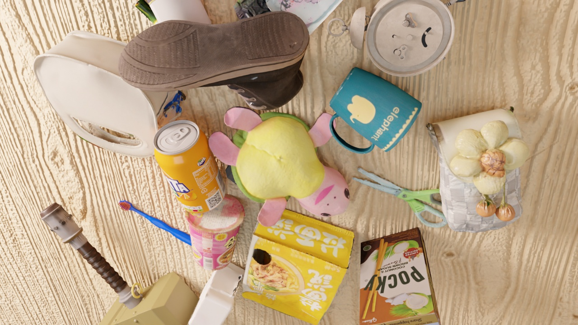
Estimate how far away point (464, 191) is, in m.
0.51
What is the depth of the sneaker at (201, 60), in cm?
53.8
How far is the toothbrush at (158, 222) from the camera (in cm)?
76.5
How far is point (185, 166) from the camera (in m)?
0.60
